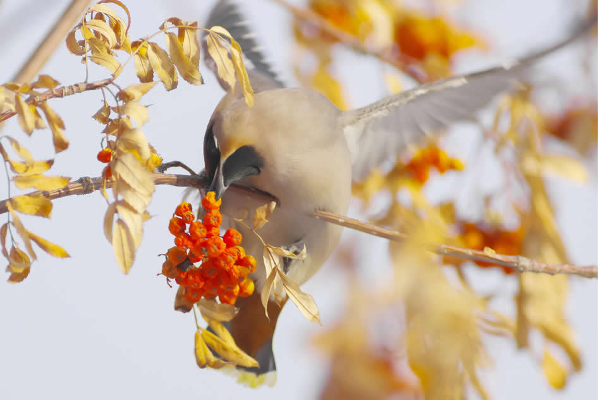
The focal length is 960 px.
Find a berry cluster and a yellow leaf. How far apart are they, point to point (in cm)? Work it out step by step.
Berry cluster: pixel (210, 255), depth: about 41.2 cm
Yellow leaf: pixel (241, 73), depth: about 39.2 cm
Difference across the image: about 7.7 cm
Depth difference = 41.2 - 39.2 = 2.0 cm
Straight-line distance = sqrt(difference across the image^2 + depth difference^2) = sqrt(7.7^2 + 2.0^2) = 8.0 cm
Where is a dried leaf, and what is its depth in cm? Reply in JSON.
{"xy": [221, 60], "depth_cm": 39.6}
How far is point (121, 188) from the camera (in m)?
0.368
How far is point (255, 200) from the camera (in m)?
0.474
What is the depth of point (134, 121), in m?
0.366
